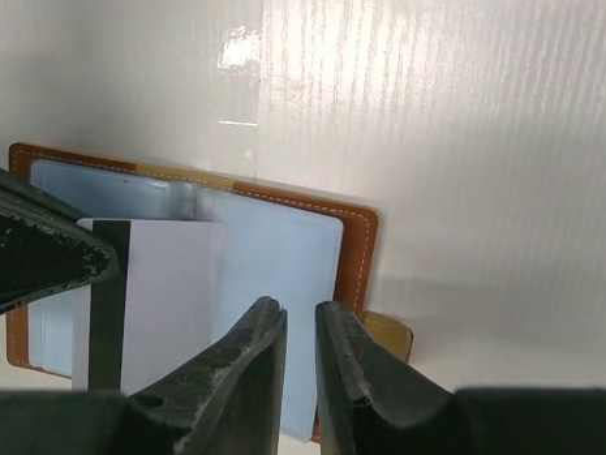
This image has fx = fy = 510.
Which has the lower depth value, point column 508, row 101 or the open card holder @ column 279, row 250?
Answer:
point column 508, row 101
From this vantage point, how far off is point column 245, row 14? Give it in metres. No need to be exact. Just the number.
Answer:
0.19
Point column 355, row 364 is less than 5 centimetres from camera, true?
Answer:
no
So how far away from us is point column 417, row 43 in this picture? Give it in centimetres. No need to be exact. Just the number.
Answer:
18
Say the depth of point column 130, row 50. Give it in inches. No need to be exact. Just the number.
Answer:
8
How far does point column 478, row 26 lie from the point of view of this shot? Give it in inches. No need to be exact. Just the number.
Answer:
7
